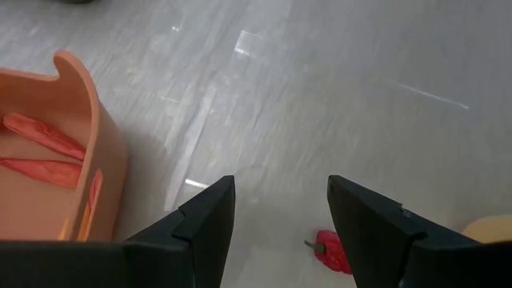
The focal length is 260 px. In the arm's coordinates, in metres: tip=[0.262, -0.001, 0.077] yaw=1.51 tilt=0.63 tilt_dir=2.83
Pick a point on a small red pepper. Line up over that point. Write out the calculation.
Small red pepper: pixel (331, 250)
Spot straight below the gripper: (253, 202)
Offset right in the picture ~ 0.049 m
Offset up in the picture ~ -0.031 m
Picture right, in the arm's axes = (cos(yaw), sin(yaw)) = (cos(1.51), sin(1.51)) = (0.061, 0.998)
Picture up, in the arm's axes = (-sin(yaw), cos(yaw)) = (-0.998, 0.061)
Move = offset right * picture right + offset up * picture up = 0.049 * (0.061, 0.998) + (-0.031) * (-0.998, 0.061) = (0.034, 0.047) m
New position = tip + move = (0.262, -0.001) + (0.034, 0.047) = (0.296, 0.046) m
Length of the move = sqrt(0.034**2 + 0.047**2) = 0.058 m
Lined up to begin with (within 0.02 m)? 0.058 >= 0.02, so no
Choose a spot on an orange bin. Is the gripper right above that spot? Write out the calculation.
Orange bin: pixel (105, 152)
Spot straight below the gripper: (253, 202)
Offset right in the picture ~ -0.079 m
Offset up in the picture ~ 0.020 m
Picture right, in the arm's axes = (cos(yaw), sin(yaw)) = (cos(1.51), sin(1.51)) = (0.061, 0.998)
Picture up, in the arm's axes = (-sin(yaw), cos(yaw)) = (-0.998, 0.061)
Move = offset right * picture right + offset up * picture up = -0.079 * (0.061, 0.998) + 0.020 * (-0.998, 0.061) = (-0.025, -0.078) m
New position = tip + move = (0.262, -0.001) + (-0.025, -0.078) = (0.237, -0.079) m
Length of the move = sqrt((-0.025)**2 + (-0.078)**2) = 0.082 m
Lined up (within 0.02 m)? 0.082 >= 0.02, so no
